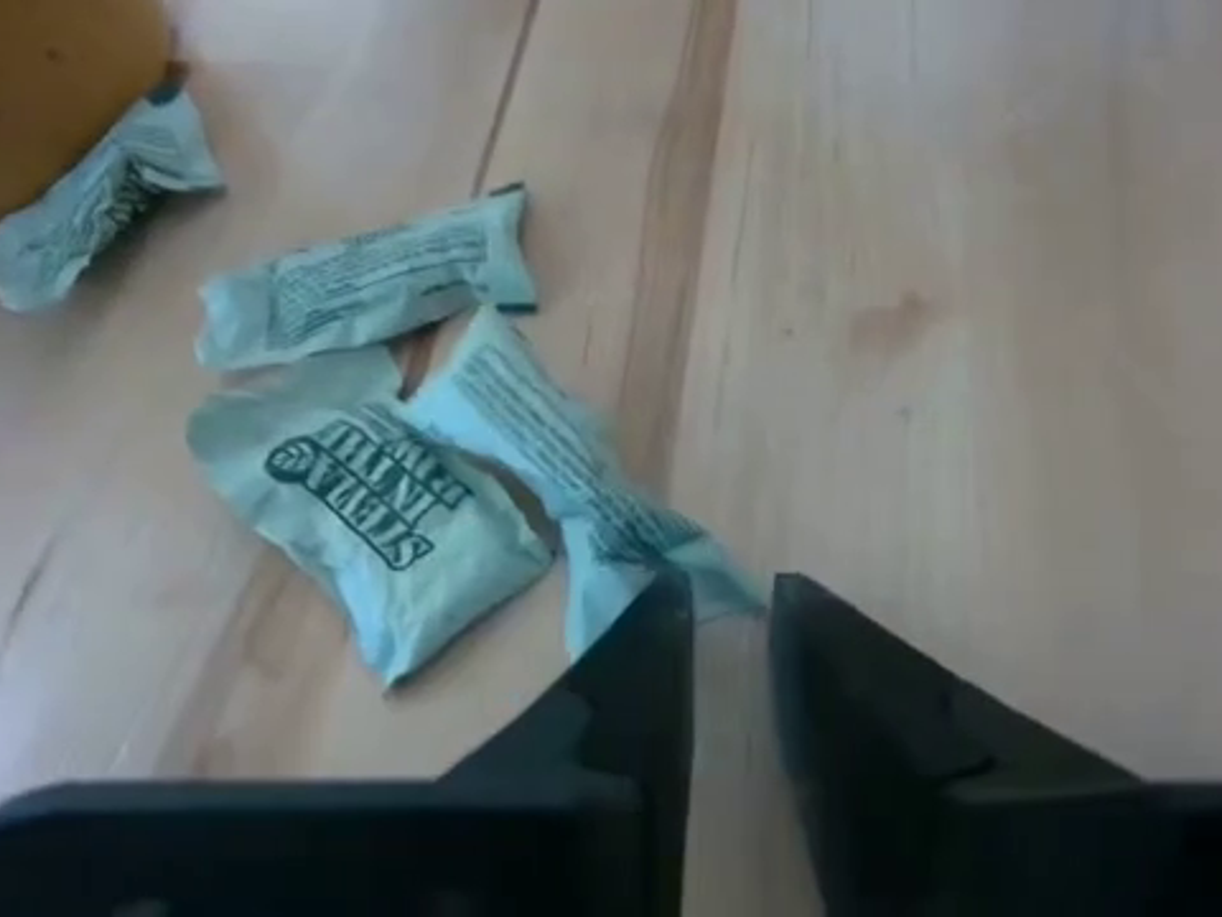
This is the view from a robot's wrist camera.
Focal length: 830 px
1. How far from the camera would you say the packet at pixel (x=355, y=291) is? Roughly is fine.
0.14 m
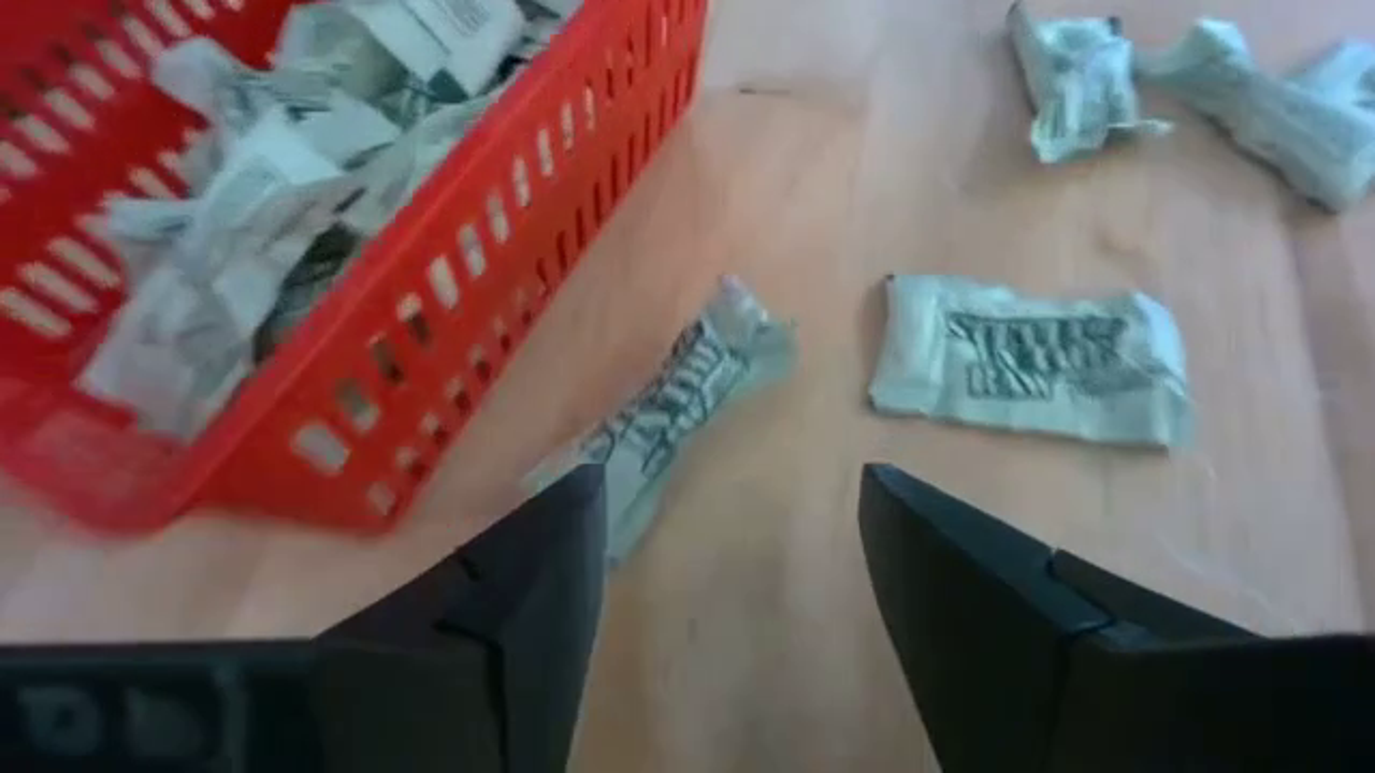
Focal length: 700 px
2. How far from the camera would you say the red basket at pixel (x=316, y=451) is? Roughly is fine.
0.09 m
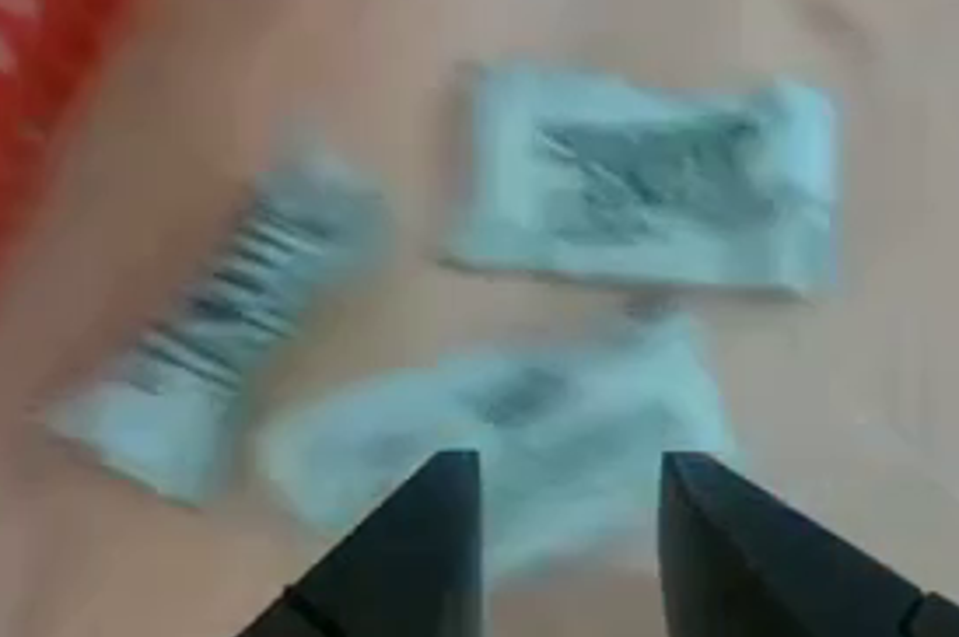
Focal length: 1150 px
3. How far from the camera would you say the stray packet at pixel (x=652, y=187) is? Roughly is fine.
0.16 m
